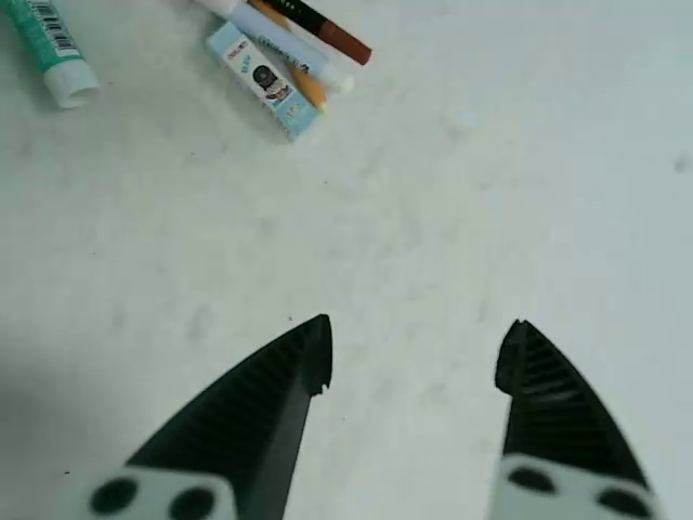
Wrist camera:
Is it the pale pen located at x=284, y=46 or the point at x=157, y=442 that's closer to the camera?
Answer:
The point at x=157, y=442
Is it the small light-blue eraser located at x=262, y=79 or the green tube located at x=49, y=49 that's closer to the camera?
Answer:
The green tube
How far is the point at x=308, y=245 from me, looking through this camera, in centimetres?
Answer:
About 26.4 cm
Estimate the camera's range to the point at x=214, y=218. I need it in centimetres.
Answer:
About 24.9 cm
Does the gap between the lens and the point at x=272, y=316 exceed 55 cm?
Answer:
No
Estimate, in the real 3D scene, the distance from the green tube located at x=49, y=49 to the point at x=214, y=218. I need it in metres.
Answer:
About 0.100 m
